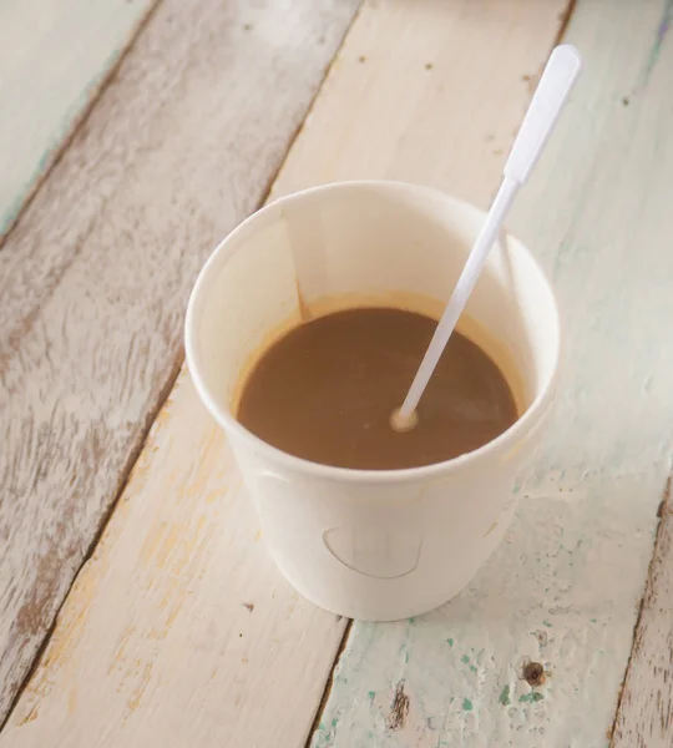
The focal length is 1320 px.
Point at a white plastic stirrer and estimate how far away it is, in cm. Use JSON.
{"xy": [500, 205], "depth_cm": 29.7}
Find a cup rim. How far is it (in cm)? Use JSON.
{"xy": [349, 471], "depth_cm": 27.8}
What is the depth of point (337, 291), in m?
0.36
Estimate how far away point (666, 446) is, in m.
0.38
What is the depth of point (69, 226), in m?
0.45
